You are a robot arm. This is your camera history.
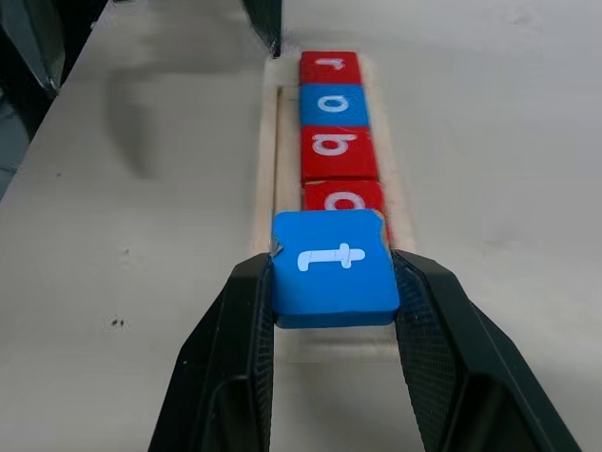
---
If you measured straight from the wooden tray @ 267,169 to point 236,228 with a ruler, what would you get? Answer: 0.030 m.
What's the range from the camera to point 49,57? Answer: 0.121 m.
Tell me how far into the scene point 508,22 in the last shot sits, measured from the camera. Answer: 0.260 m.
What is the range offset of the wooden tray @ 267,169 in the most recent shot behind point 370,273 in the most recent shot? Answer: 0.069 m.
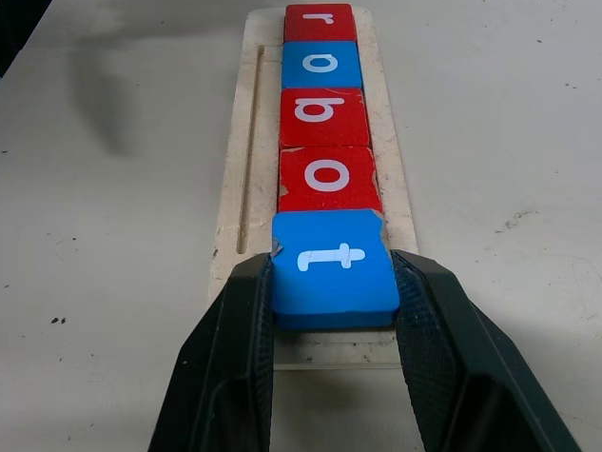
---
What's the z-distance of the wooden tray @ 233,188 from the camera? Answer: 0.123 m.
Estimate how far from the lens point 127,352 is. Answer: 0.100 m.
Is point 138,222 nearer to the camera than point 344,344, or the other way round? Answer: Point 344,344.
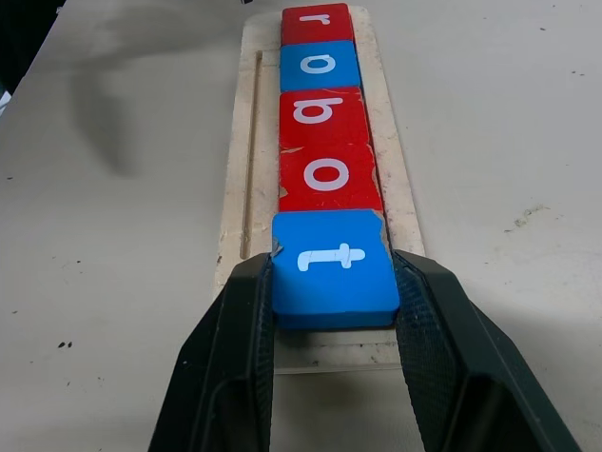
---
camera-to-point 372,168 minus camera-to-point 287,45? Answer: -0.042 m.
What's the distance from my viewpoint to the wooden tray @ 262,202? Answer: 0.120 m.
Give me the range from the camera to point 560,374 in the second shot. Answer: 0.099 m.
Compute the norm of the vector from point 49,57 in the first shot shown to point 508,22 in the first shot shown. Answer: 0.279 m.
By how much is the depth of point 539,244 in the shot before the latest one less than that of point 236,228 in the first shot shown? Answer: 0.027 m.
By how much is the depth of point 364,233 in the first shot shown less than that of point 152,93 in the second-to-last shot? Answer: 0.061 m.
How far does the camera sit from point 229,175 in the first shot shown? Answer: 0.163 m.
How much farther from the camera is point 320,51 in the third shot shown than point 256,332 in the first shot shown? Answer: 0.091 m.
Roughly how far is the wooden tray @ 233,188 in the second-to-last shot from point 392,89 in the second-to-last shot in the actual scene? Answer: 0.085 m.
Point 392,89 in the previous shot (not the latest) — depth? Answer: 0.161 m.
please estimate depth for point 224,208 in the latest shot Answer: 0.122 m.
